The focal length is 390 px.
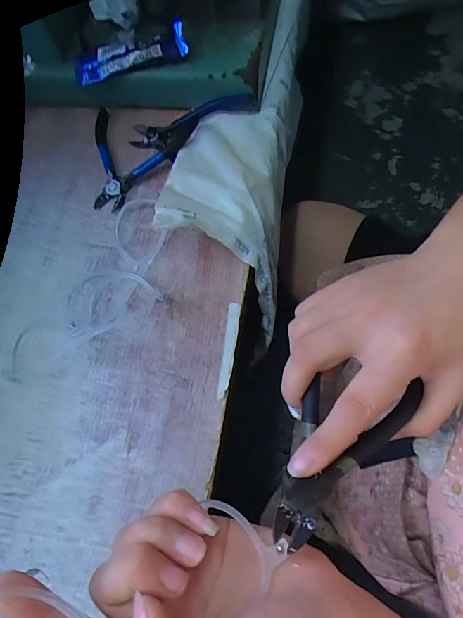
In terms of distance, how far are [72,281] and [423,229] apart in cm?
108.6

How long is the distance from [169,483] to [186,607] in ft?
0.41

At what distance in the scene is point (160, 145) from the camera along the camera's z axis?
1.261ft

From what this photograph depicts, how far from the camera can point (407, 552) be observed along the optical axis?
276mm

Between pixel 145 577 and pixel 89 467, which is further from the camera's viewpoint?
pixel 89 467

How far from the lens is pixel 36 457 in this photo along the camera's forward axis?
1.000 ft

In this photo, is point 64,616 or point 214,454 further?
point 214,454

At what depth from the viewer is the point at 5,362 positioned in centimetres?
33.5

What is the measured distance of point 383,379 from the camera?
0.18 metres

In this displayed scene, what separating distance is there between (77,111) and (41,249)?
0.534ft

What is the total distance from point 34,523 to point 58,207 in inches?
10.89

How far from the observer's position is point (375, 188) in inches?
47.80

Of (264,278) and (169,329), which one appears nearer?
(169,329)

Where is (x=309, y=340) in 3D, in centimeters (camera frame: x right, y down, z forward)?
(4.1, 1.7, 20.8)

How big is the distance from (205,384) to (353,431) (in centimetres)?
14.6

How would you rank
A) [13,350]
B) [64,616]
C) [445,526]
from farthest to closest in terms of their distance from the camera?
[13,350], [445,526], [64,616]

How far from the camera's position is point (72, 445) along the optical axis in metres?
0.30

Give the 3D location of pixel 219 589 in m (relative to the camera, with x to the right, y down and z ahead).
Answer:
(-0.005, 0.123, 0.173)

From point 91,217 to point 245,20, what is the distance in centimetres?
24.2

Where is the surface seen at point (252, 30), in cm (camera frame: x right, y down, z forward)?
(2.1, -26.8, 37.8)

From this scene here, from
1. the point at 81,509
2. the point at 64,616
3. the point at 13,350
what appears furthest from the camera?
the point at 13,350

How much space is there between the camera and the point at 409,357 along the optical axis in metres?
0.18

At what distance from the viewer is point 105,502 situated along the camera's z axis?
286mm
